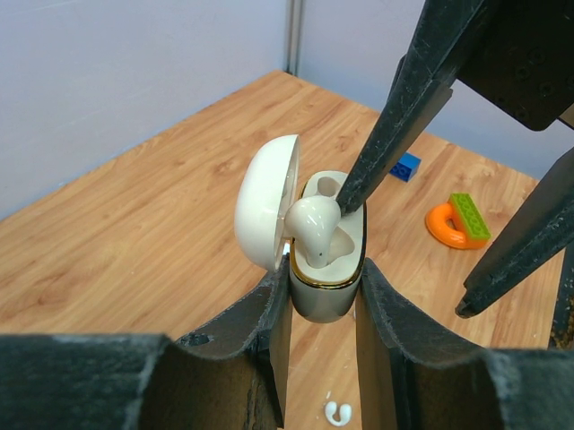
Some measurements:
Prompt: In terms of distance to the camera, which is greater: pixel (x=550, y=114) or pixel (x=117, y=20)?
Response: pixel (x=117, y=20)

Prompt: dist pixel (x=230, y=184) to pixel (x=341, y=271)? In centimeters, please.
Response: 54.9

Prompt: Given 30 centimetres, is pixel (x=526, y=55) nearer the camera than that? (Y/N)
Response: Y.

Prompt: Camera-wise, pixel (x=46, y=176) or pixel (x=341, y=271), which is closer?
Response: pixel (x=341, y=271)

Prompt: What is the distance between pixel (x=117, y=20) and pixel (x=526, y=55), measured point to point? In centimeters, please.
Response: 59.5

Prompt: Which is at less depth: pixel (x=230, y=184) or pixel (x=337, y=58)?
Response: pixel (x=230, y=184)

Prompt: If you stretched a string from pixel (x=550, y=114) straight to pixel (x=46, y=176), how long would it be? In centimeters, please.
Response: 63.7

